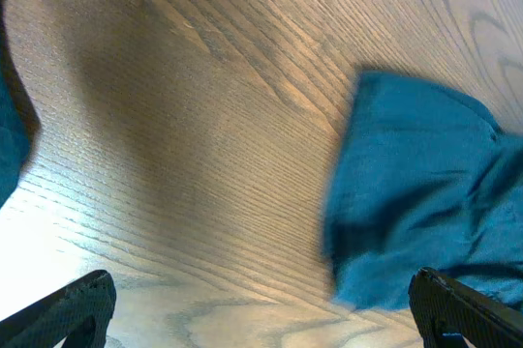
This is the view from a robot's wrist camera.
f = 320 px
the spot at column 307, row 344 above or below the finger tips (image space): below
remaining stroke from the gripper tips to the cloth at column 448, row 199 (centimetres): 29.0
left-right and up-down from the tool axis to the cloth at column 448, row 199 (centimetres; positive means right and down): 24.8, 14.2
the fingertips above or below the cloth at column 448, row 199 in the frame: below
